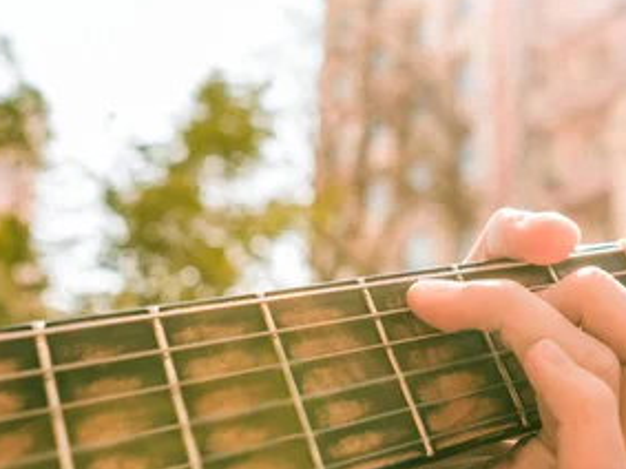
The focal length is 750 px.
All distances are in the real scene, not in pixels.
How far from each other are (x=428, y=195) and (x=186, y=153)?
829 cm

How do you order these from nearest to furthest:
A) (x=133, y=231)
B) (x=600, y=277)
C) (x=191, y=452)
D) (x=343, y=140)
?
(x=191, y=452), (x=600, y=277), (x=133, y=231), (x=343, y=140)

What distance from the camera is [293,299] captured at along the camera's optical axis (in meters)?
1.03

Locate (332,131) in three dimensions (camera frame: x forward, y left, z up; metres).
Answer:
(13.86, -0.39, 1.91)

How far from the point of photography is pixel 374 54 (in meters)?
15.0

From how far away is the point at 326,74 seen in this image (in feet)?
45.1

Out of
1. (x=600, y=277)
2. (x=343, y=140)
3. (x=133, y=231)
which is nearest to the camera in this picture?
(x=600, y=277)

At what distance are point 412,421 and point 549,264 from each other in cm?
42

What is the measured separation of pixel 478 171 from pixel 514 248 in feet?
53.5

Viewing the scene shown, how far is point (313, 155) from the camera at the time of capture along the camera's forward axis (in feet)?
37.9

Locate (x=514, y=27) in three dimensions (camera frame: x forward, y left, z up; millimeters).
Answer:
(17243, -4794, 4924)

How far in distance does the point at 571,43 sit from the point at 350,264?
8973 mm

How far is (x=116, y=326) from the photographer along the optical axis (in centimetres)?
94

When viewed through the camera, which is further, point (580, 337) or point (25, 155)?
point (25, 155)

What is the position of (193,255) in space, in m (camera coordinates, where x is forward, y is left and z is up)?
(5.63, 0.85, -0.14)

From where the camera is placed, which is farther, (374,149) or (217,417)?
(374,149)

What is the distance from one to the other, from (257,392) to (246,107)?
5.54m

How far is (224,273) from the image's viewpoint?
222 inches

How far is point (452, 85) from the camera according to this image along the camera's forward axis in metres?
16.0

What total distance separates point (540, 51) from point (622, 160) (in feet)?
13.4

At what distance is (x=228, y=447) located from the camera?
85 cm

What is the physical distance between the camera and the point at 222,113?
617cm

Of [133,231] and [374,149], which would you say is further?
[374,149]
